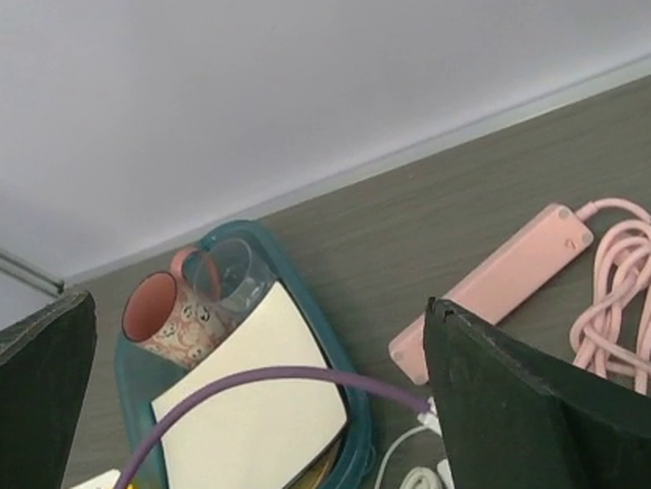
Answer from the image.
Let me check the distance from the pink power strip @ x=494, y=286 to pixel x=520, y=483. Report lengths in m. 0.467
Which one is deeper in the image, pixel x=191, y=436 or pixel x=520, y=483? pixel x=191, y=436
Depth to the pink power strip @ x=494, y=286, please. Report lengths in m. 0.546
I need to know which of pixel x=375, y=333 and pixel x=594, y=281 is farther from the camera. pixel x=375, y=333
